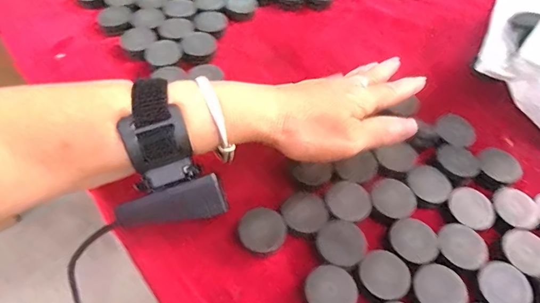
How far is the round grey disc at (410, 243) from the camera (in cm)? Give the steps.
Edge pixels: (388, 240), (438, 240)
Actual size ~ 3.4 cm
Apparent size = 438 - 388 = 50 px
Focal length ~ 370 px
Depth = focal length * actual size / apparent size = 370 * 3.4 / 50 = 25.2 cm
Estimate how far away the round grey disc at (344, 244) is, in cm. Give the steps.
Edge pixels: (315, 244), (367, 244)
Actual size ~ 3.6 cm
Apparent size = 367 - 315 = 52 px
Depth = focal length * actual size / apparent size = 370 * 3.6 / 52 = 25.6 cm
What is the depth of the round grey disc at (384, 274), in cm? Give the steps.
Edge pixels: (358, 274), (410, 274)
Actual size ~ 3.5 cm
Apparent size = 410 - 358 = 52 px
Depth = focal length * actual size / apparent size = 370 * 3.5 / 52 = 24.9 cm
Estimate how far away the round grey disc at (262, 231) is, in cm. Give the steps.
Edge pixels: (237, 230), (287, 230)
Actual size ~ 3.6 cm
Apparent size = 287 - 237 = 50 px
Depth = focal length * actual size / apparent size = 370 * 3.6 / 50 = 26.6 cm
